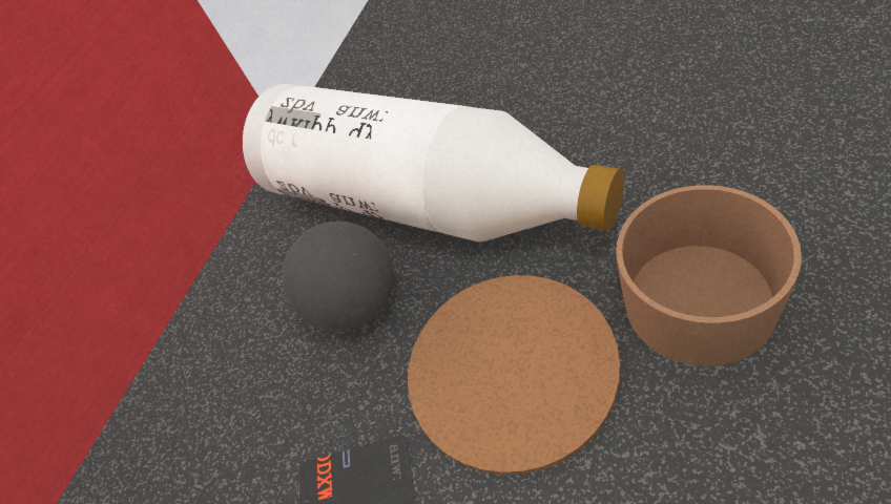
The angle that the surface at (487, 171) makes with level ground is 42°.
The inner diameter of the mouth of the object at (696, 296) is 2.6 in.
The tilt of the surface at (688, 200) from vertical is 2°.
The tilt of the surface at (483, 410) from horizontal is 0°.
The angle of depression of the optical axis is 50°.
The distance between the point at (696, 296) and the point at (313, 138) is 8.4 in.
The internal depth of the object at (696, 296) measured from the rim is 1.6 in.
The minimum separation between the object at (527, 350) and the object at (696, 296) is 0.4 in.
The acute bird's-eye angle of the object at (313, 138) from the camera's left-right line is 27°.
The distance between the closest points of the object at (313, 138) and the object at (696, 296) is 0.4 in.
